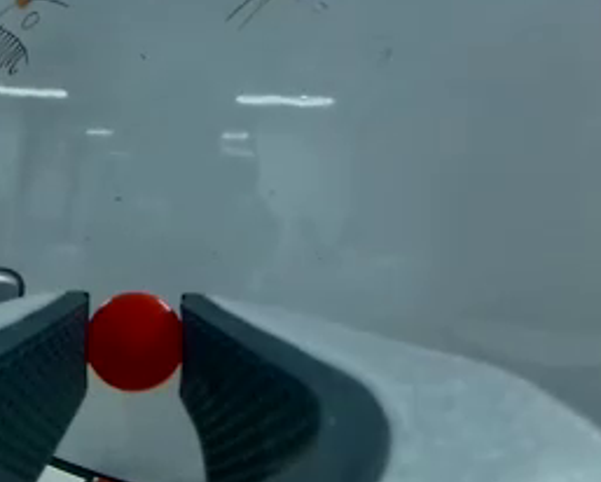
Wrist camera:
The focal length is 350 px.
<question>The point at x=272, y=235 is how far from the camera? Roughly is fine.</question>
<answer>Roughly 45 cm</answer>
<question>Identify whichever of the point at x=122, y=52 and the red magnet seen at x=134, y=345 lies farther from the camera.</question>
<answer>The point at x=122, y=52</answer>
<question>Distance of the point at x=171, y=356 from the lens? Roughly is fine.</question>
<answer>Roughly 11 cm</answer>
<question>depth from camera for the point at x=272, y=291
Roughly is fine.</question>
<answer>Roughly 45 cm</answer>
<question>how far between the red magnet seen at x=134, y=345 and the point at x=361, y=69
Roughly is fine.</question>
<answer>Roughly 43 cm</answer>
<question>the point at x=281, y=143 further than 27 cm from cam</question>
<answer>Yes</answer>
